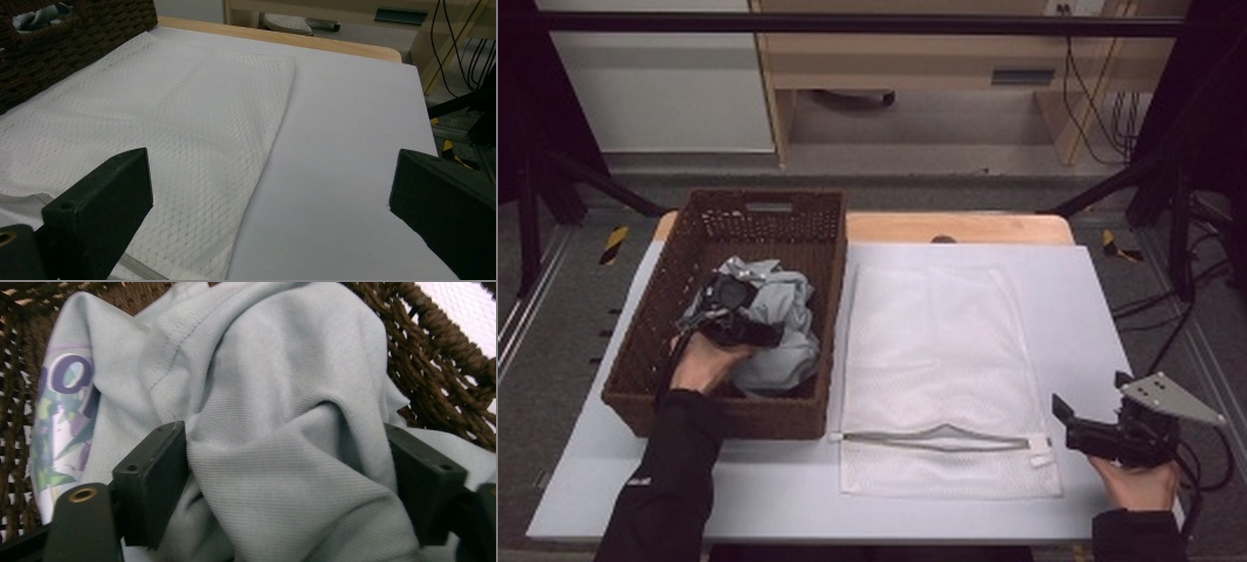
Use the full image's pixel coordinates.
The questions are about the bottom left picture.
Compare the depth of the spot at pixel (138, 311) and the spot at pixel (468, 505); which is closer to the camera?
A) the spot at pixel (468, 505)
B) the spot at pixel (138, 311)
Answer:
A)
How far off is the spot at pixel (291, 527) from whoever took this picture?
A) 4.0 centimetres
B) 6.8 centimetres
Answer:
B)
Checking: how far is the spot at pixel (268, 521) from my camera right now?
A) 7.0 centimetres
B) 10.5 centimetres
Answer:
A)
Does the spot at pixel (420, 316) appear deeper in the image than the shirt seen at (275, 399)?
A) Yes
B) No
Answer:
A)
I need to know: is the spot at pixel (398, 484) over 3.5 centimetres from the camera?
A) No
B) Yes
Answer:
B)
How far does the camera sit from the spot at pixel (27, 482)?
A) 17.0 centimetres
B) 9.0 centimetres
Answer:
A)
